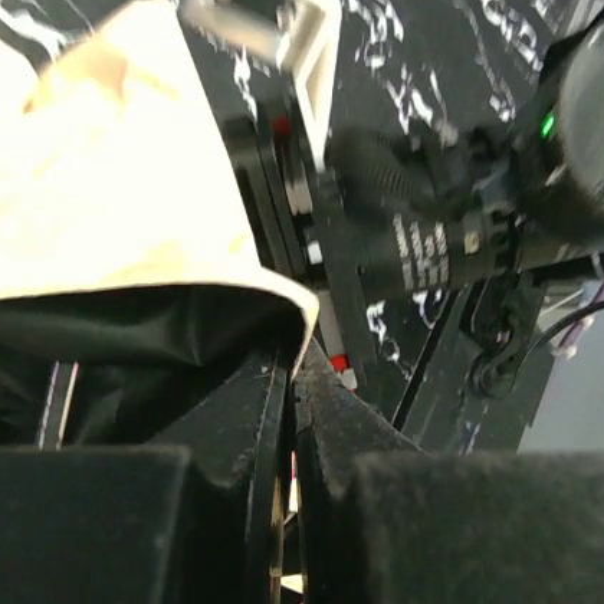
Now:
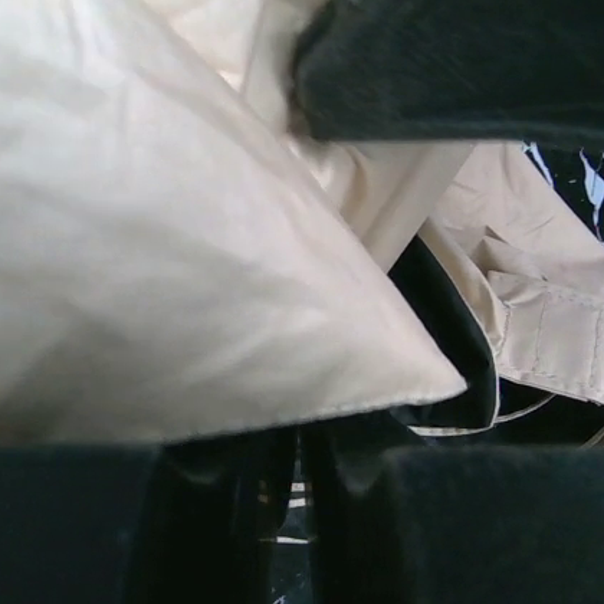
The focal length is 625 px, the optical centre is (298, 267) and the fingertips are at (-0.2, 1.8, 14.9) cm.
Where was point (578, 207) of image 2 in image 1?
[404, 310]
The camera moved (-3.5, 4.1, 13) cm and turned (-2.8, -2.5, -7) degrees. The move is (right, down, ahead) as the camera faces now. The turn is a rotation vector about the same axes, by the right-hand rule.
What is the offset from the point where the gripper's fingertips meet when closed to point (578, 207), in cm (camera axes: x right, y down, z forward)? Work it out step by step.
Match in image 1: (404, 310)
Lens distortion: small
With the camera's turn undone = (404, 310) rotated by (2.8, 2.5, 7) degrees = (428, 294)
Shift in x = 428 - 578 = -150 px
Pixels from centre = 428 - 298 = 130 px
Depth = (focal length × move right - pixels from centre × move ahead) / shift = (625 × (-3.5) - 130 × 13) / (-150) = (-2187.5 - 1690) / (-150) = -3877.5 / (-150) = 25.9 cm
Right of the camera = (x - centre x) × depth / focal length = (578 - 298) × 25.9 / 625 = 11.6 cm
Down from the camera = (y - centre y) × depth / focal length = (207 - 267) × 25.9 / 625 = -2.5 cm
Offset = (right, down, depth) - fingertips = (11.6, -2.5, 25.9) - (-0.2, 1.8, 14.9) = (11.8, -4.3, 11.0) cm
Between the fingers? no
